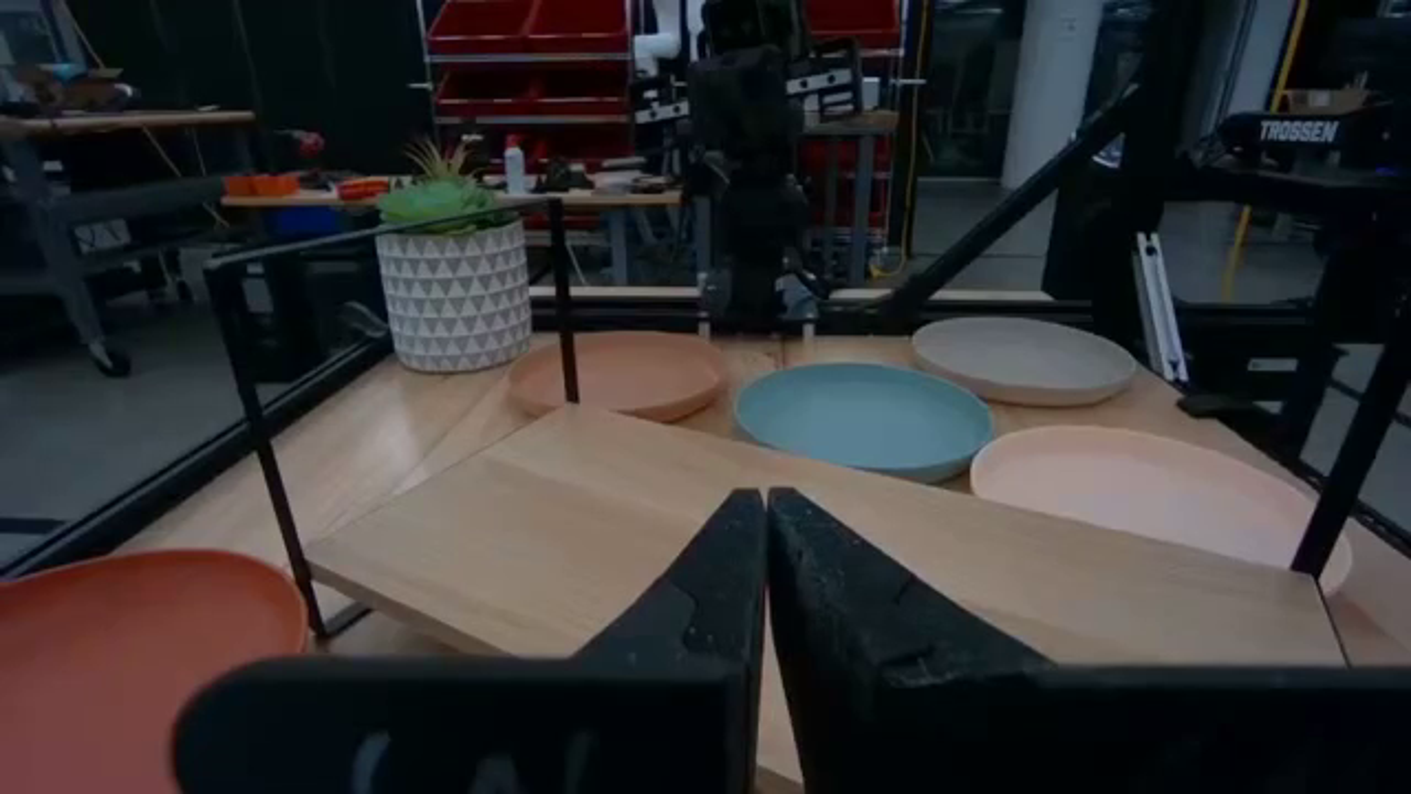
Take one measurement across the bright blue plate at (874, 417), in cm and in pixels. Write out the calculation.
True size ~ 19.6 cm
Opposite edges: (742, 391), (988, 440)
Apparent size = sqrt((988 - 742)**2 + (440 - 391)**2) = 251 px
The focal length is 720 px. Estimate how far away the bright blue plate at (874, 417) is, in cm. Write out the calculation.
Depth = focal length * true size / apparent size = 720 * 19.6 / 251 = 56.2 cm
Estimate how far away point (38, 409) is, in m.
2.916
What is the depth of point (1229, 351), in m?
0.740
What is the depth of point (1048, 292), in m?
0.873
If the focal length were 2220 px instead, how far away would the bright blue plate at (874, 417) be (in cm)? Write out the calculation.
Depth = focal length * true size / apparent size = 2220 * 19.6 / 251 = 173.4 cm
